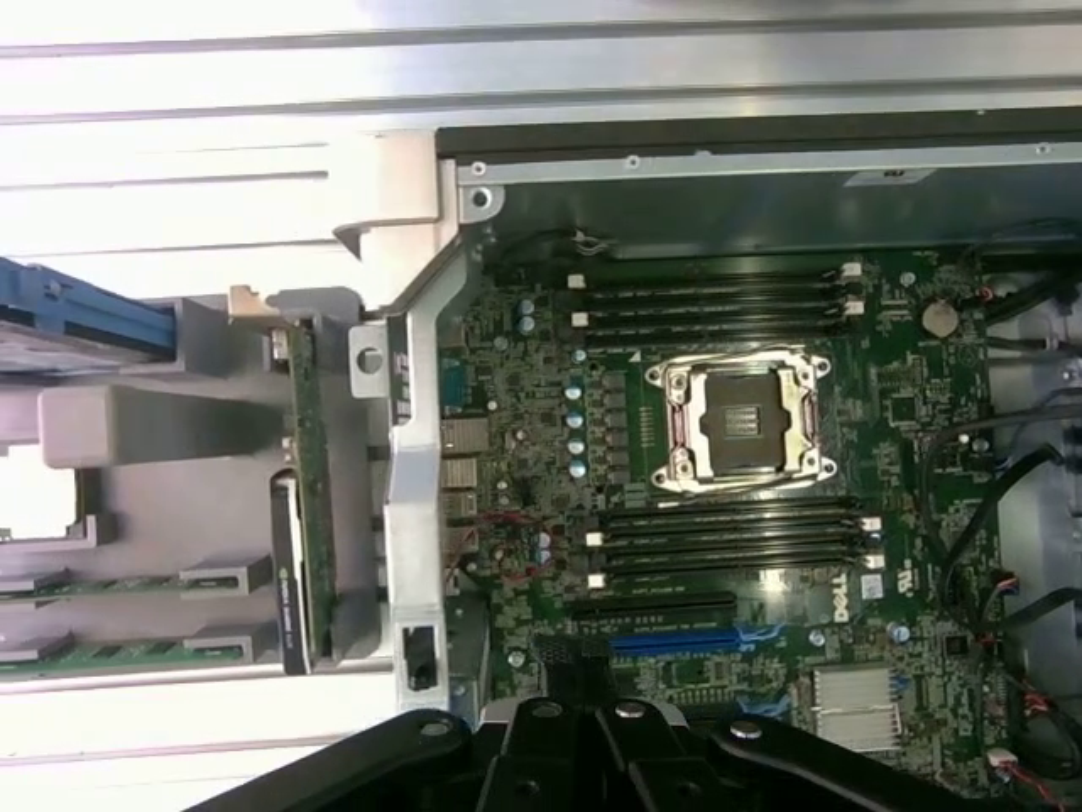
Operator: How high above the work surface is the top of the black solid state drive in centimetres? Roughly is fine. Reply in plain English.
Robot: Its top is 8 centimeters up.
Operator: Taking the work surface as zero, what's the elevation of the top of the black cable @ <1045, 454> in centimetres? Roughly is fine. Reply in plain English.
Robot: Its top is 4 centimeters up.
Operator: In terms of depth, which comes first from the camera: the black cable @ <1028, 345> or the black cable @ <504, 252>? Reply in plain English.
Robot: Going with the black cable @ <504, 252>.
